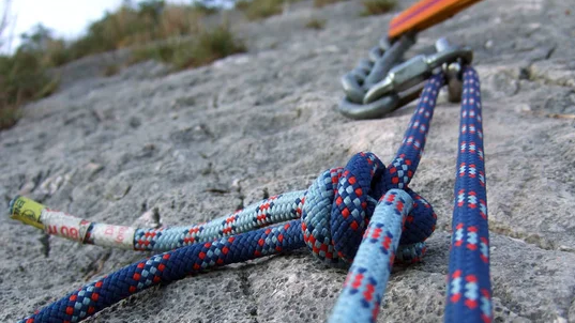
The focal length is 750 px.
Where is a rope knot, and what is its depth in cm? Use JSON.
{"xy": [357, 206], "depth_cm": 27.0}
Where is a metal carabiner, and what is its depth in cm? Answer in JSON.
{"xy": [401, 81], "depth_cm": 42.0}
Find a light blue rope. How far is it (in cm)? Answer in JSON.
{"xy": [356, 309], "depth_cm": 22.0}
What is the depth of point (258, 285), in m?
0.29
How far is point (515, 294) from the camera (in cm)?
25.4
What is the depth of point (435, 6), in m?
0.53
